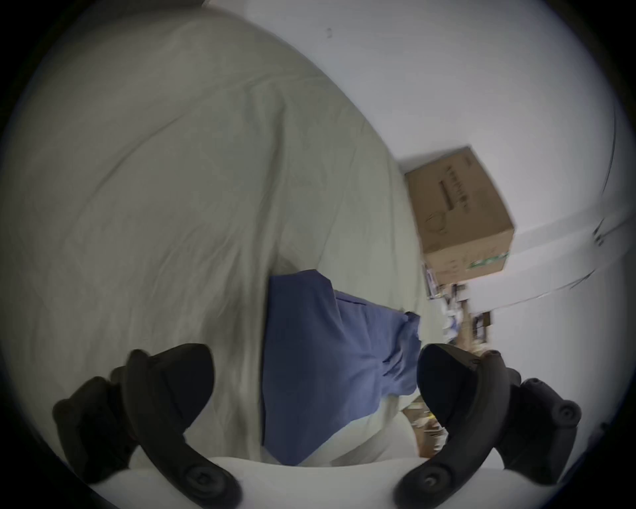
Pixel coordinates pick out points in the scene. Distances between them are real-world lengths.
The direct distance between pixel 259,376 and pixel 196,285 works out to 9.6cm.
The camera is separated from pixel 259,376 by 14.0cm.
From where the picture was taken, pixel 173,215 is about 11.9cm away.
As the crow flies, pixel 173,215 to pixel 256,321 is 11.5cm.
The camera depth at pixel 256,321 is 15.4cm.
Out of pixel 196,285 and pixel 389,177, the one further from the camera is pixel 389,177.
